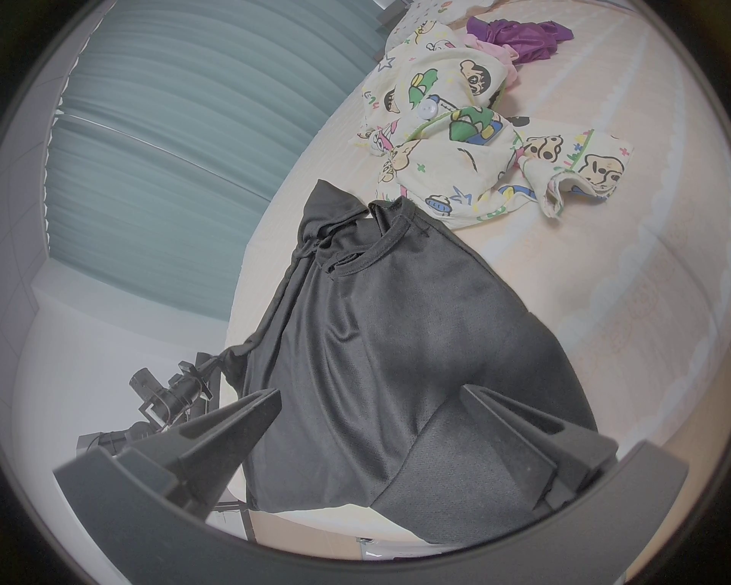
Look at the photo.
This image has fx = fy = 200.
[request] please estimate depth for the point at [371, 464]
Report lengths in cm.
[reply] About 12.8cm.
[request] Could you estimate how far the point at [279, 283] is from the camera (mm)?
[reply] About 431mm.
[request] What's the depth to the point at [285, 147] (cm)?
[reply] About 115.1cm.
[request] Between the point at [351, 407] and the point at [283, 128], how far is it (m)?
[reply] About 1.617m.
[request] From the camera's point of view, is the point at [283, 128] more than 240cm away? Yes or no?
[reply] No.
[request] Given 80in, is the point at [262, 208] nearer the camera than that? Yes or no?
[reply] Yes.
